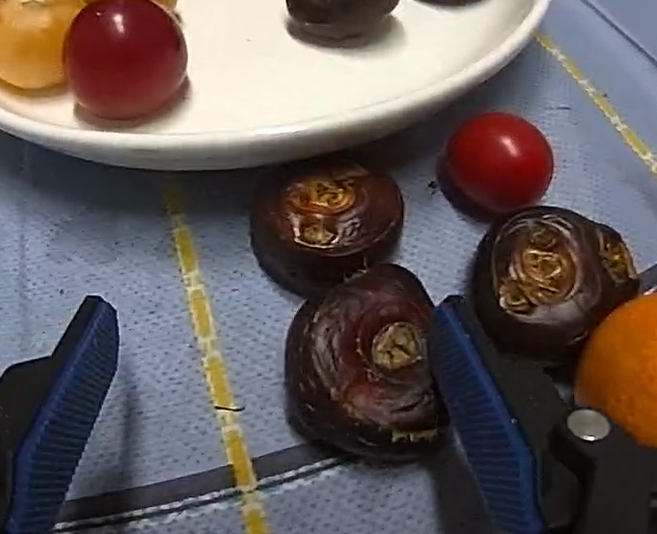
1. Is the spot at (619, 199) less than 9 cm out from the lens? Answer yes or no.
no
2. What is the depth value of the spot at (330, 351)? Answer in centimetres.
about 12.7 cm
3. Relative to the spot at (142, 16), how far back does the spot at (353, 12) sit? Answer in centimetres.
about 2.8 cm
4. How far is the spot at (108, 429) from where the picture was taken? Answer in centimetres.
about 13.7 cm
5. what depth is the spot at (151, 205) at
Answer in centimetres.
about 17.4 cm
